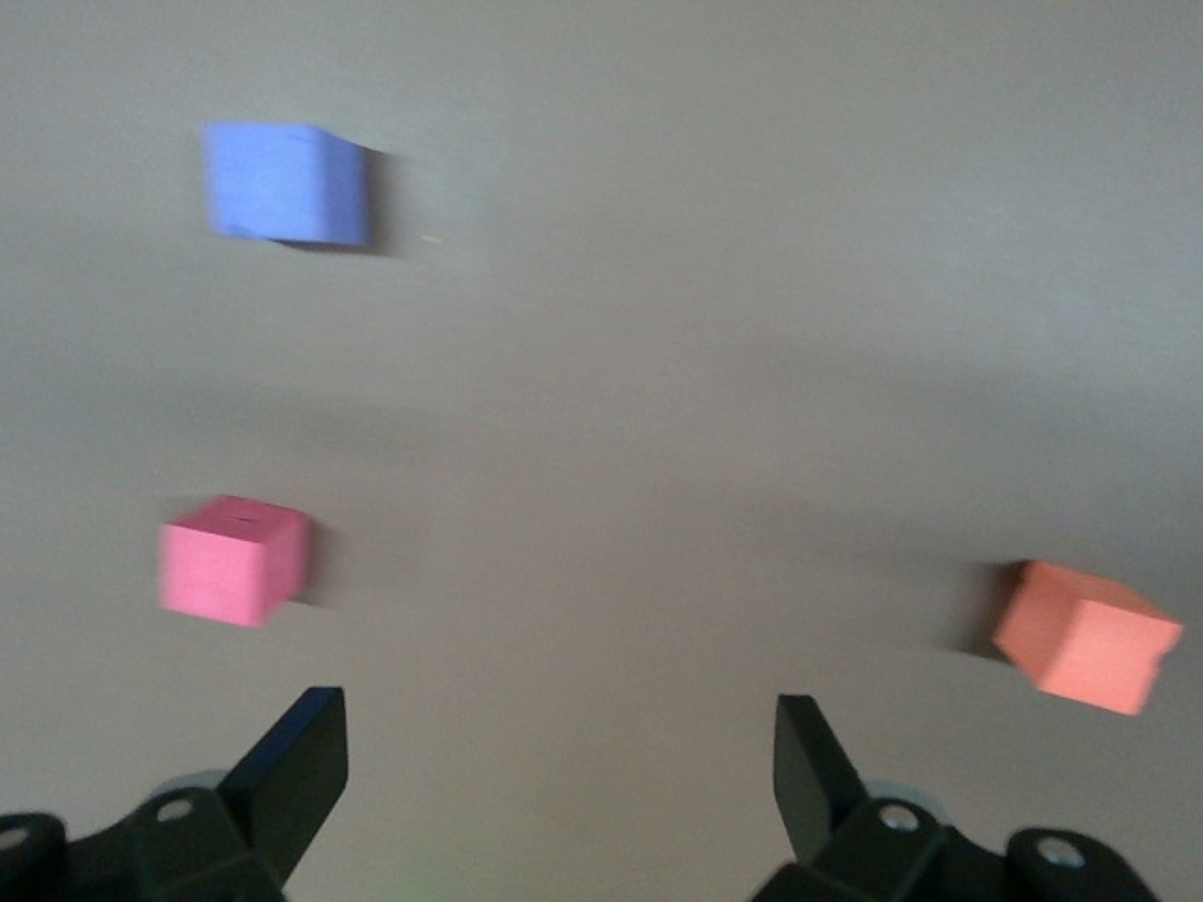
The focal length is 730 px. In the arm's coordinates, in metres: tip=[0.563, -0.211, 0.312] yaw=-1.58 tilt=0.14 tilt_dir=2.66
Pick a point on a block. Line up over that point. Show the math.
Block: at (1087, 639)
Where the gripper would land: (623, 450)
Gap right in the picture ≈ 0.273 m
Gap up in the picture ≈ -0.105 m
Picture right, in the arm's axes = (cos(yaw), sin(yaw)) = (cos(-1.58), sin(-1.58)) = (-0.009, -1.000)
Picture up, in the arm's axes = (-sin(yaw), cos(yaw)) = (1.000, -0.009)
Move = gap right × picture right + gap up × picture up = 0.273 × (-0.009, -1.000) + (-0.105) × (1.000, -0.009) = (-0.107, -0.272) m
New position = tip + move = (0.563, -0.211) + (-0.107, -0.272) = (0.456, -0.483) m
Distance to move = √((-0.107)² + (-0.272)²) = 0.292 m
Already lined up (within 0.02 m)? 0.292 ≥ 0.02, so no
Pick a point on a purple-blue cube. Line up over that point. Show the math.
Purple-blue cube: at (286, 179)
Where the gripper would land: (623, 450)
Gap right in the picture ≈ -0.173 m
Gap up in the picture ≈ 0.162 m
Picture right, in the arm's axes = (cos(yaw), sin(yaw)) = (cos(-1.58), sin(-1.58)) = (-0.009, -1.000)
Picture up, in the arm's axes = (-sin(yaw), cos(yaw)) = (1.000, -0.009)
Move = gap right × picture right + gap up × picture up = -0.173 × (-0.009, -1.000) + 0.162 × (1.000, -0.009) = (0.164, 0.172) m
New position = tip + move = (0.563, -0.211) + (0.164, 0.172) = (0.727, -0.039) m
Distance to move = √(0.164² + 0.172²) = 0.238 m
Already lined up (within 0.02 m)? 0.238 ≥ 0.02, so no
